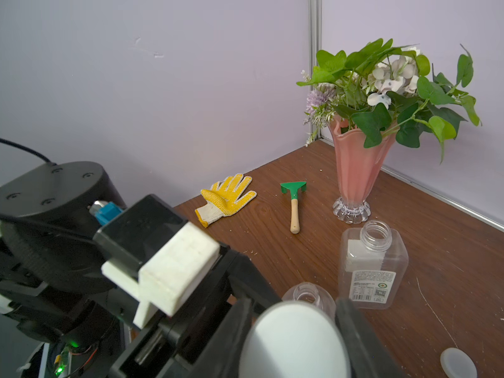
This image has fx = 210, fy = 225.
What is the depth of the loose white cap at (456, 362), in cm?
29.9
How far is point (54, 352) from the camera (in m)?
0.353
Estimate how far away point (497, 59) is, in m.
0.389
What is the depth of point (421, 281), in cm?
40.3
